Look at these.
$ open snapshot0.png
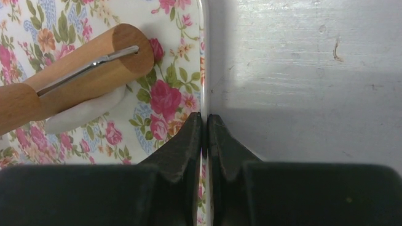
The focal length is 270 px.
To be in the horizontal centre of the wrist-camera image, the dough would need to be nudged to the right.
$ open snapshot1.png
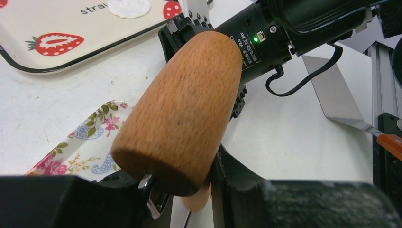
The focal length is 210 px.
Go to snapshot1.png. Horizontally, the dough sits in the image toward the left.
